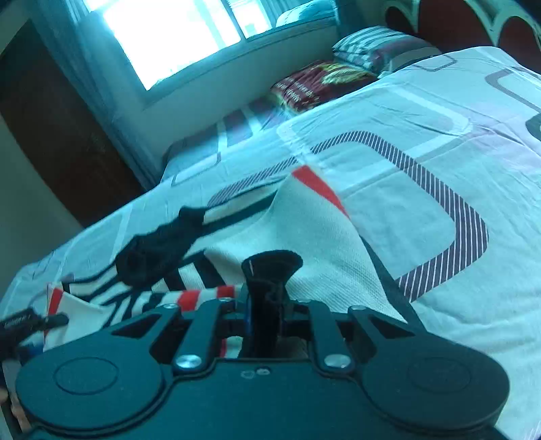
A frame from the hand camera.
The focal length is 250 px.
Prompt: What's the distance to pixel (x=444, y=239) from the camera position? Tell me briefly.
Response: Looks like 6.7 inches.

Prompt: Which is the more faraway one, pixel (x=400, y=166) or pixel (x=209, y=137)? Answer in a sentence.
Response: It would be pixel (x=209, y=137).

Prompt: Relative to the camera, is pixel (x=94, y=72) farther off than pixel (x=382, y=61)? (yes/no)
Response: yes

Prompt: Is the distance from the camera to pixel (x=193, y=131) smaller than the distance from the camera to pixel (x=393, y=200)? (yes/no)
Response: no

Prompt: distance pixel (x=382, y=61) and pixel (x=444, y=239)
Answer in a sentence.
Response: That's roughly 51.0 inches.

